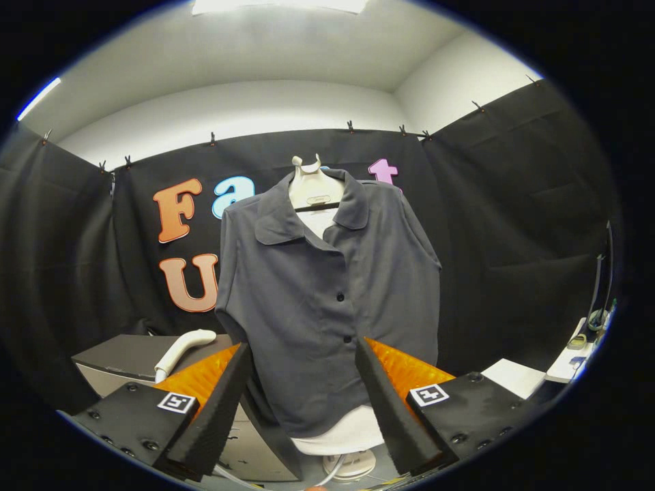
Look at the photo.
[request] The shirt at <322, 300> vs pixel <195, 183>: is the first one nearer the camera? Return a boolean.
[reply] true
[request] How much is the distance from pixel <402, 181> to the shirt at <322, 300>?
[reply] 1.077 meters
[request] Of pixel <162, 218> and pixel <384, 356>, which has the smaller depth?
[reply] pixel <384, 356>
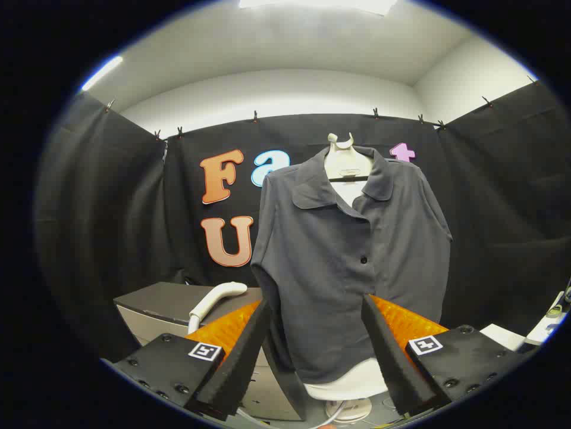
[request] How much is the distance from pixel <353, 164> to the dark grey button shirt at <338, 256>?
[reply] 0.250 meters
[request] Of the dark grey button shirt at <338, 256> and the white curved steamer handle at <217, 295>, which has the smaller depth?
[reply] the dark grey button shirt
